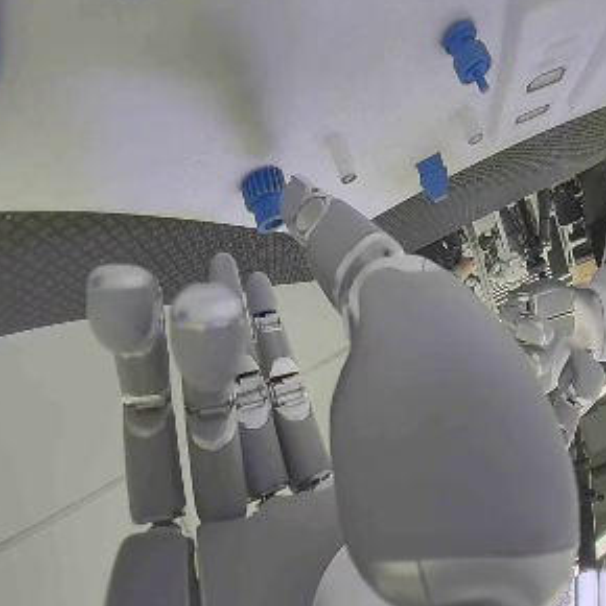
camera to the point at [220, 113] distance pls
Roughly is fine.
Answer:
around 3 inches
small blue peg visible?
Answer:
yes
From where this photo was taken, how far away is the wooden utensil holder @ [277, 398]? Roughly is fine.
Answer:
no wooden utensil holder in this image
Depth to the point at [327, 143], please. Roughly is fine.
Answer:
around 5 inches
